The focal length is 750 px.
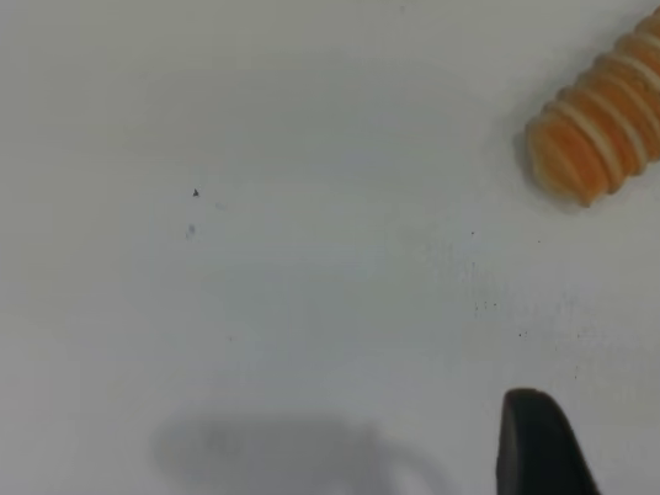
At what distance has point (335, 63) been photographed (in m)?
0.44

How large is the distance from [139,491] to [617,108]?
1.023 ft

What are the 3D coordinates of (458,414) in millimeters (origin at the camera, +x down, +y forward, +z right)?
(87, 389, 67)

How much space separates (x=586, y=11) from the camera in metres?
0.45

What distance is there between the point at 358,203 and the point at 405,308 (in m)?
0.06

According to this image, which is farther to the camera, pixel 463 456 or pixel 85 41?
pixel 85 41

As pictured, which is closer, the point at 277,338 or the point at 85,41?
the point at 277,338

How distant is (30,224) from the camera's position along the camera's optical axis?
0.41m

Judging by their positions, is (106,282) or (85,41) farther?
(85,41)

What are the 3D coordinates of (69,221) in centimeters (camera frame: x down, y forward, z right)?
(-1.4, 41.4, -14.0)

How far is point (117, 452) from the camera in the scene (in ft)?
1.25

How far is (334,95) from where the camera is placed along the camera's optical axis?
1.431 ft

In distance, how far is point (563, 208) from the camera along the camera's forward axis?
421mm

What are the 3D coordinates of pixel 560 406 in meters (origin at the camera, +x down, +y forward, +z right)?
(0.084, 0.391, 0.121)

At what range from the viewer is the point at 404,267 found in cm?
41.0

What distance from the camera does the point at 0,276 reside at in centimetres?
40.6

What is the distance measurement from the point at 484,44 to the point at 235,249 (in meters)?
0.19

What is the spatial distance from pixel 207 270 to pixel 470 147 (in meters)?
0.16

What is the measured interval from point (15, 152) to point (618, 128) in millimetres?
323

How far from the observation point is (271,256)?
16.16 inches

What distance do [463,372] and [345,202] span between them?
0.11 m
